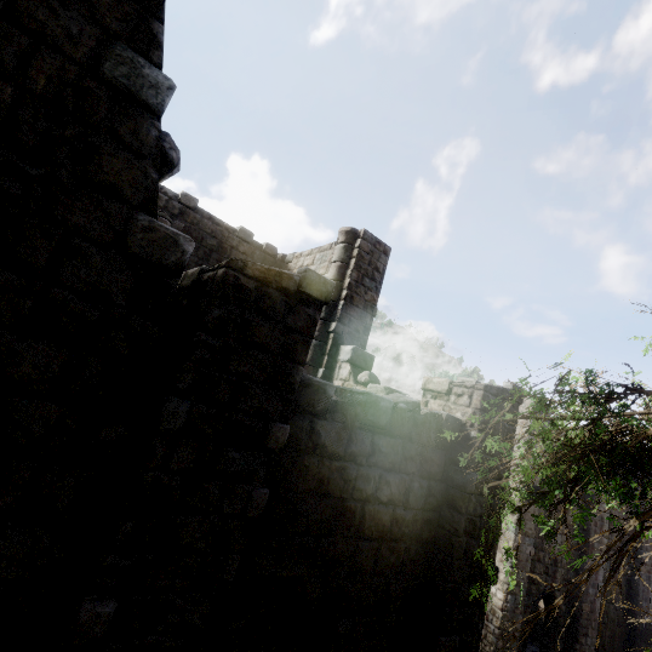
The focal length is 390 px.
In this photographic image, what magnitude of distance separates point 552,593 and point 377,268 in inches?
701

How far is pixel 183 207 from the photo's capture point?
1321cm

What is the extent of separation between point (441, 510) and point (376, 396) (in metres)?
2.53

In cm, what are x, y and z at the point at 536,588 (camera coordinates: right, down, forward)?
(953, 1184, 1797)

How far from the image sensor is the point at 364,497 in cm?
561

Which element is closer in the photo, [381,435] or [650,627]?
[381,435]

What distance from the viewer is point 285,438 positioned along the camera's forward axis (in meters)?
4.38

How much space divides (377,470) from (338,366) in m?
4.83

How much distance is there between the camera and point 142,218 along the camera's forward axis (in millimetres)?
3787

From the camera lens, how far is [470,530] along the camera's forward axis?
644cm

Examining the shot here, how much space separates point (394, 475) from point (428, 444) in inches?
32.9

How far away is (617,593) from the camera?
65.2 ft

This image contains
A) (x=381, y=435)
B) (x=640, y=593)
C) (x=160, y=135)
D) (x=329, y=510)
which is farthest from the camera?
(x=640, y=593)

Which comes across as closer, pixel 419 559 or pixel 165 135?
pixel 165 135

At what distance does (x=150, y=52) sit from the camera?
3815mm

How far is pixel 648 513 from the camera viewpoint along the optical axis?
1.97 metres

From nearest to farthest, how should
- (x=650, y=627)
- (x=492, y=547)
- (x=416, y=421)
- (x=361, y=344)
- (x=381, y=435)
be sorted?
(x=381, y=435)
(x=416, y=421)
(x=492, y=547)
(x=361, y=344)
(x=650, y=627)

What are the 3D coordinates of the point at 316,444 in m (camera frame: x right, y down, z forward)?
(-0.11, 1.52, 5.13)

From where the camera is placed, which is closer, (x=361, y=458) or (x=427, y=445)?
(x=361, y=458)

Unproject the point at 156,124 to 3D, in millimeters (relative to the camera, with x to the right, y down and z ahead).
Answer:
(-1712, -2048, 3878)

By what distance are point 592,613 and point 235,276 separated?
2424cm

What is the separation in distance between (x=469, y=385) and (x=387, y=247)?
20.4 ft

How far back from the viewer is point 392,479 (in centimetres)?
593
